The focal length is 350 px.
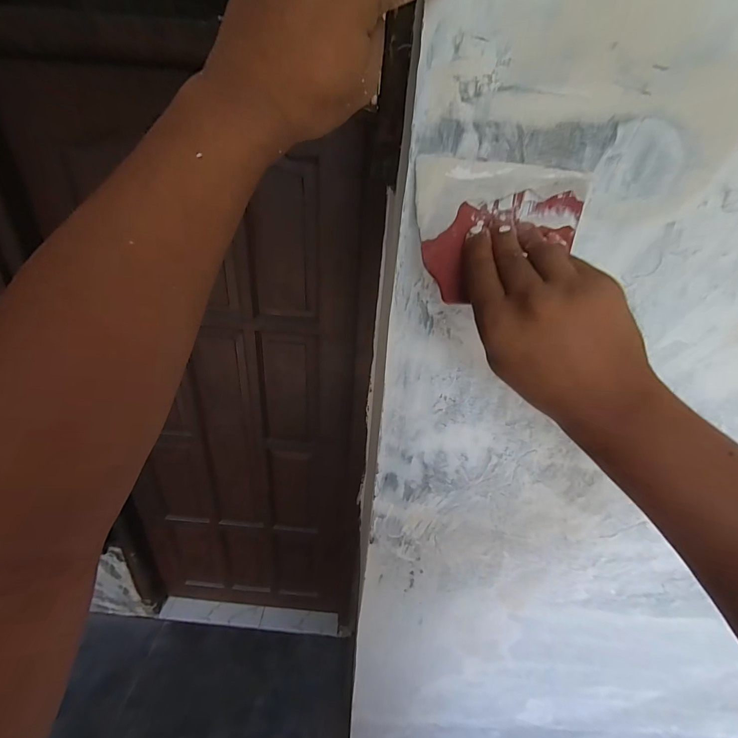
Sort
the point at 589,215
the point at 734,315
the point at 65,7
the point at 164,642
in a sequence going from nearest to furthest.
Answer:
the point at 589,215, the point at 734,315, the point at 65,7, the point at 164,642

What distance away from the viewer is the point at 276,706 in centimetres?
121.0

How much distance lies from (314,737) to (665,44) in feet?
5.682

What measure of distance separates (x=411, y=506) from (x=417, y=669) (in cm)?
39.4

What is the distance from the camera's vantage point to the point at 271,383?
1.033 meters

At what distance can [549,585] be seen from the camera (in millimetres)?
474

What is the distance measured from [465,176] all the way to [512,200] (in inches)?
1.52

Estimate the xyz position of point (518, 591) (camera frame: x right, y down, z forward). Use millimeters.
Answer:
(207, 308, 480)

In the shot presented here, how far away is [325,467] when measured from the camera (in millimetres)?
1142

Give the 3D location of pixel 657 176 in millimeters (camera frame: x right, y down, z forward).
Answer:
(205, -136, 256)

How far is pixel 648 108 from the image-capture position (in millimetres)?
240

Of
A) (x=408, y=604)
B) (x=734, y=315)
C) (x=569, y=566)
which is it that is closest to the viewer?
(x=734, y=315)

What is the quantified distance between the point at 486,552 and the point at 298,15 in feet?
1.734

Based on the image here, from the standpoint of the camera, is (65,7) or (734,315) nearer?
(734,315)

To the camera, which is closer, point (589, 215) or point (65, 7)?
point (589, 215)

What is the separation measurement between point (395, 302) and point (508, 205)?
111mm

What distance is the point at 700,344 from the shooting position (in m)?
0.311

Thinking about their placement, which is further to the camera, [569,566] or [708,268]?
[569,566]

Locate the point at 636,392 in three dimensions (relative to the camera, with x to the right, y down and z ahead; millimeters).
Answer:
(149, 13, 196)

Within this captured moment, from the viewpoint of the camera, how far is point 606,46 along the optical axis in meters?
0.227

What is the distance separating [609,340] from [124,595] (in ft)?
6.159

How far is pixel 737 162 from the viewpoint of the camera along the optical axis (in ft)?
0.816

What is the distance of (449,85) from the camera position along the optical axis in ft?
0.791
